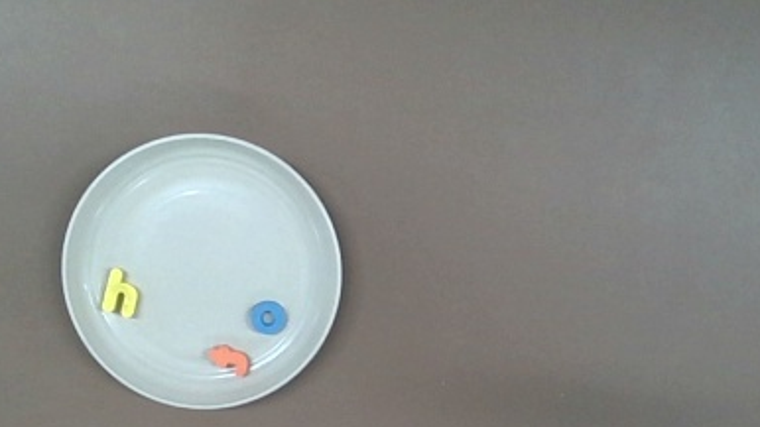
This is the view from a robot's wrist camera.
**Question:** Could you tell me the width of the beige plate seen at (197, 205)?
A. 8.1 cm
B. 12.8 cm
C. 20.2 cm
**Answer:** C.

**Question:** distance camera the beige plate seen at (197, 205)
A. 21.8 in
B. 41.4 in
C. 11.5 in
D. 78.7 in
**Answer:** A.

